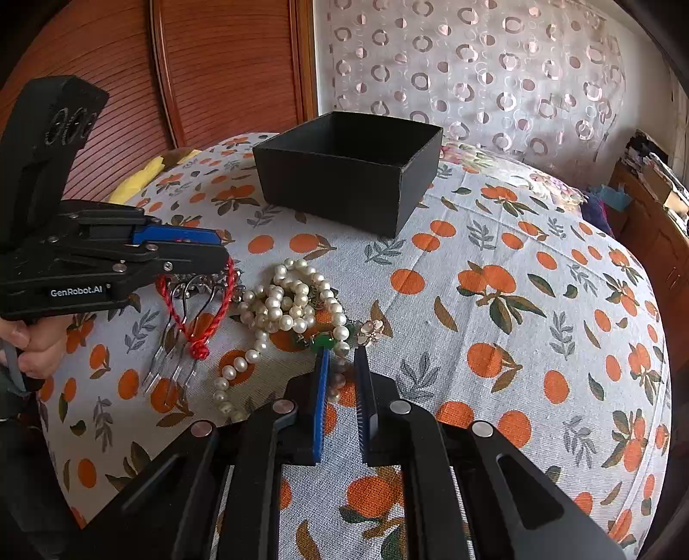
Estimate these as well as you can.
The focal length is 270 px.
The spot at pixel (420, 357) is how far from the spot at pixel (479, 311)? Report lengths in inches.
2.0 in
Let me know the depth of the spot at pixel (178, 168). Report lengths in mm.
330 mm
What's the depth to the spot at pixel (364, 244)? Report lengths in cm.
18.5 cm
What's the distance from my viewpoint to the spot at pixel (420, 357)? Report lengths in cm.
12.9 cm
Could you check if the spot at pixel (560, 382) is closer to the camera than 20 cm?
yes
